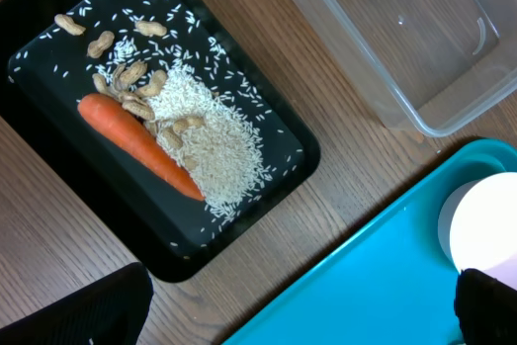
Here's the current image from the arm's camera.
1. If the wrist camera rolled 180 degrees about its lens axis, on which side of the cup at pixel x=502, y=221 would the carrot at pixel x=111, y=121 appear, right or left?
right
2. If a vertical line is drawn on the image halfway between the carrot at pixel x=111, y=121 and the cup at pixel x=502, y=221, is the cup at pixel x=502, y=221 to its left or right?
right
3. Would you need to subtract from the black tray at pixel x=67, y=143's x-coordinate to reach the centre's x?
no
